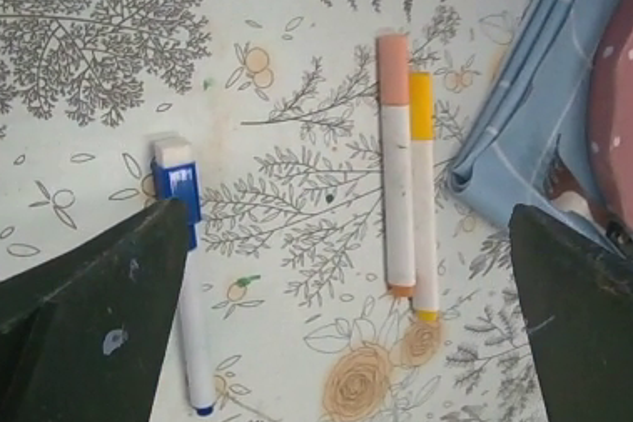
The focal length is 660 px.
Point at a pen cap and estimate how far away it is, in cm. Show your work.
Pixel: (420, 79)
Edges: (421, 72), (421, 139)
Span in pixels = 139 - 72 = 67 px
Physical span ≈ 3.0 cm
Distance from the camera = focal length · physical span / span in pixels = 660 · 3.0 / 67 = 29.6 cm
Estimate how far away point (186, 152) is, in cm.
23.3
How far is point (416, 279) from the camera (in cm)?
31.7
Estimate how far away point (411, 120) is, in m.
0.295
